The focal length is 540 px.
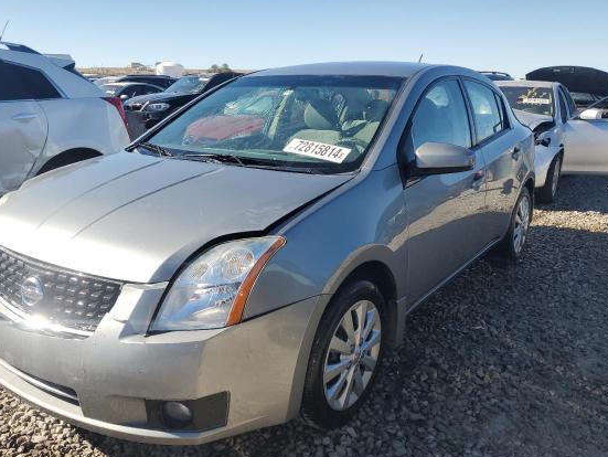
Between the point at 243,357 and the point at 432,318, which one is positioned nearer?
the point at 243,357

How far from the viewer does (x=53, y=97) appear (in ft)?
15.7

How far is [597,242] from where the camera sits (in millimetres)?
5333

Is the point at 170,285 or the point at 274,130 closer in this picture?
the point at 170,285

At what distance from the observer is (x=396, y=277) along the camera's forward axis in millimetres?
2632

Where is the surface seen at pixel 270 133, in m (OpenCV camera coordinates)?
(-0.19, -0.54, 3.07)

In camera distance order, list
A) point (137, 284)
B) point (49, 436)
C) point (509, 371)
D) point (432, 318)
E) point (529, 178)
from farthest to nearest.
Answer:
point (529, 178), point (432, 318), point (509, 371), point (49, 436), point (137, 284)

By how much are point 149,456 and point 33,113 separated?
346cm

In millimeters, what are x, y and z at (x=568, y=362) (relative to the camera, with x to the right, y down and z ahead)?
(1496, 758, 3096)

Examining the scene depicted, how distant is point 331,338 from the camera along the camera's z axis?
2.20 metres

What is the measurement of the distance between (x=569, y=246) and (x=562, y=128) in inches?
108

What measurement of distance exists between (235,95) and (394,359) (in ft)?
6.32

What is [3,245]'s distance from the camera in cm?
221

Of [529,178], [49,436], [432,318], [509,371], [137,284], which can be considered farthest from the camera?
[529,178]

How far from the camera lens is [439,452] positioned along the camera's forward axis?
2.34 m

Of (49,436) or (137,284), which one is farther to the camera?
(49,436)

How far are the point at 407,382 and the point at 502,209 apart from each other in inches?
71.8

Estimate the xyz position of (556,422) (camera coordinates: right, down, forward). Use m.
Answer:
(1.18, 0.91, 2.56)

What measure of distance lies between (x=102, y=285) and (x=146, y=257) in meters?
0.18

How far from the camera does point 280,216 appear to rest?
2113 mm

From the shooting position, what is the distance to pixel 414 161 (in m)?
2.72

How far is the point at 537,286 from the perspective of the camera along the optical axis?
4.21 meters

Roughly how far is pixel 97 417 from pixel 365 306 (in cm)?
119
